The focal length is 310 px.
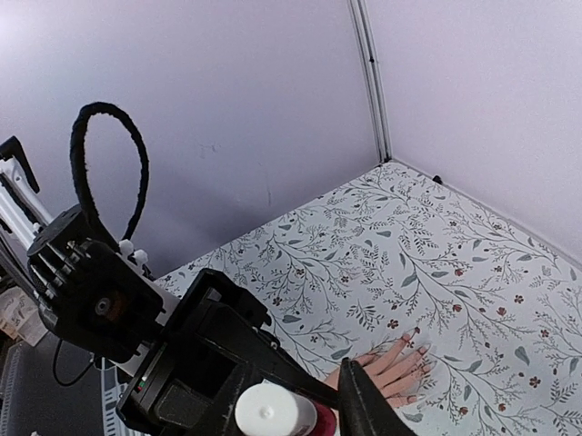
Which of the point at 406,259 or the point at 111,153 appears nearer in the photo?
the point at 406,259

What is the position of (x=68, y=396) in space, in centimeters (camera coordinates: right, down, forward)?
(-45.3, 36.5, 44.1)

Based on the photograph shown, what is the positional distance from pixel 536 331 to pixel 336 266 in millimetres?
371

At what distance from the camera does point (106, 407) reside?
415 millimetres

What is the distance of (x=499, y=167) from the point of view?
0.51m

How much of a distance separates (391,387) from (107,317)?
14.25 inches

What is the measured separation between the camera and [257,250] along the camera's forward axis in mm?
668

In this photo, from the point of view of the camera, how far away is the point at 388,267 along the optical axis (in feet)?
1.73

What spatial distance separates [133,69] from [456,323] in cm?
73.1

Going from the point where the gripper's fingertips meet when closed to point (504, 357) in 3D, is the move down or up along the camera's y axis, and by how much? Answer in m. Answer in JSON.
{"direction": "down", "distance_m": 0.143}

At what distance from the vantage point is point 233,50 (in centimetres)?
58.3

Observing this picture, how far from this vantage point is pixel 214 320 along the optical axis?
13.9 cm

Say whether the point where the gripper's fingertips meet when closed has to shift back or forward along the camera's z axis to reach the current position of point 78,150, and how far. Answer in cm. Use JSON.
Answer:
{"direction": "forward", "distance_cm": 2.0}

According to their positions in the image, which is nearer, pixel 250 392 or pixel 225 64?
pixel 250 392

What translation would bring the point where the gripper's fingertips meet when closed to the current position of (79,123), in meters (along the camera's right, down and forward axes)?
(-0.100, -0.095, 0.023)

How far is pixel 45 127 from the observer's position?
1.570ft

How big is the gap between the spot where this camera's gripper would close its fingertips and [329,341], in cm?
38.1

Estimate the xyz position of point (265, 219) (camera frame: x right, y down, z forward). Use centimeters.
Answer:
(-7.1, 0.7, 80.8)

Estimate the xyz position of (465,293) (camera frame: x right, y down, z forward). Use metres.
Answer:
(0.277, 0.124, 0.434)

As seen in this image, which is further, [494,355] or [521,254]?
[521,254]

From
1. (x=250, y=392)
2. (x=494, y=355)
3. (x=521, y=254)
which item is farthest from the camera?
(x=521, y=254)

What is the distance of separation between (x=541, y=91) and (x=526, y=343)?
1.271 ft

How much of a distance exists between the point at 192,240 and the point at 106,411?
1.470 ft

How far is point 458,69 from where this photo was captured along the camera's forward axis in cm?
49.3

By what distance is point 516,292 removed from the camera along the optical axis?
0.40 m

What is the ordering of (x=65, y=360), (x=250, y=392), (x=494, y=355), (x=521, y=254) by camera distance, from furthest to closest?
(x=65, y=360) > (x=521, y=254) > (x=494, y=355) > (x=250, y=392)

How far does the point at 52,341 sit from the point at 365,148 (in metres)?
0.99
